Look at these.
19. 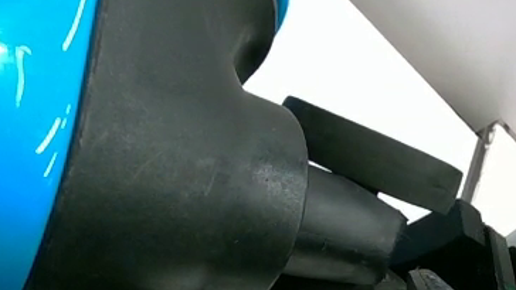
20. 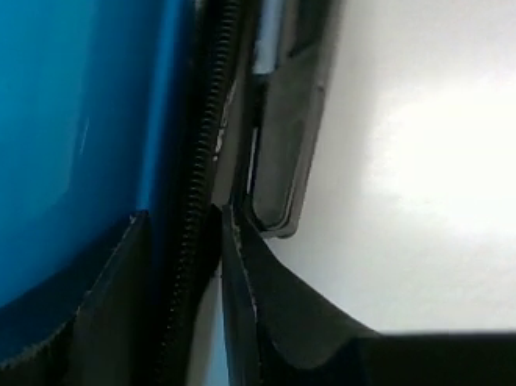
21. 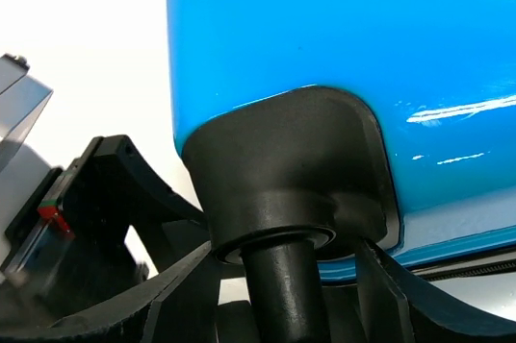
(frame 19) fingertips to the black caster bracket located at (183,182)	6.1 cm
